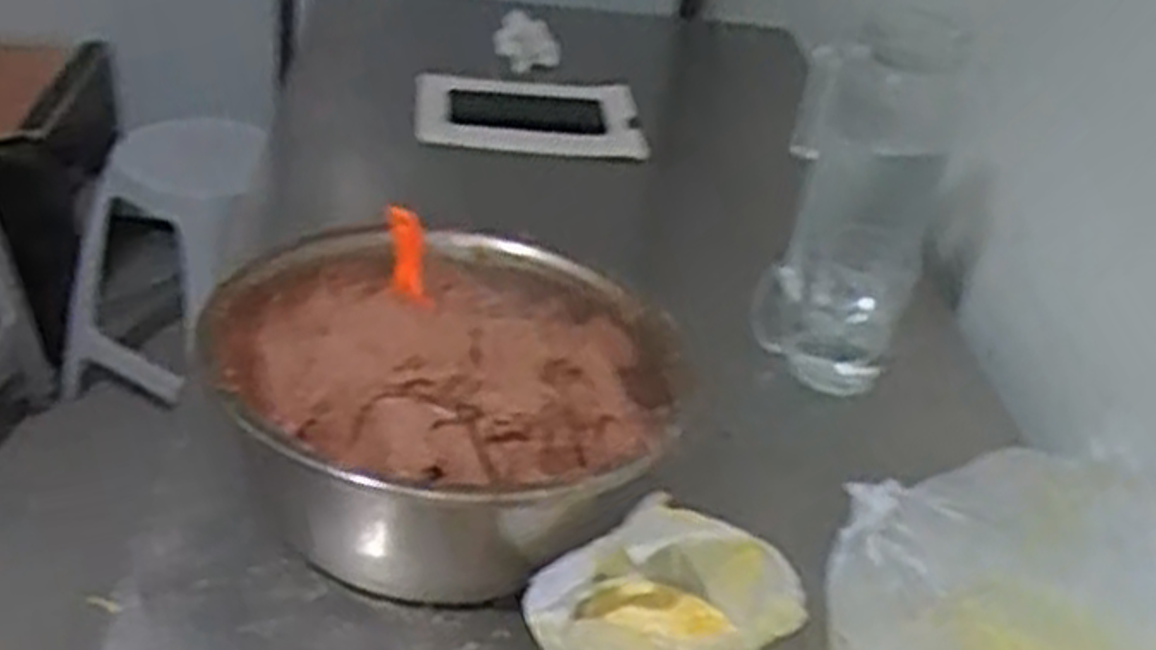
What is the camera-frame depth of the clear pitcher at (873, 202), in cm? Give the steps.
Edges: (909, 8), (807, 387)
Real span across the view ≈ 29.5 cm
Apparent span = √((909 − 807)² + (387 − 8)²) = 392 px
Focal length ≈ 1320 px
Distance = focal length × real span ÷ apparent span = 1320 × 29.5 ÷ 392 = 99.3 cm
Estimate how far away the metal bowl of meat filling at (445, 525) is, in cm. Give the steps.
Edges: (203, 383), (691, 383)
Real span across the view ≈ 30.2 cm
Apparent span = 691 − 203 = 488 px
Distance = focal length × real span ÷ apparent span = 1320 × 30.2 ÷ 488 = 81.7 cm
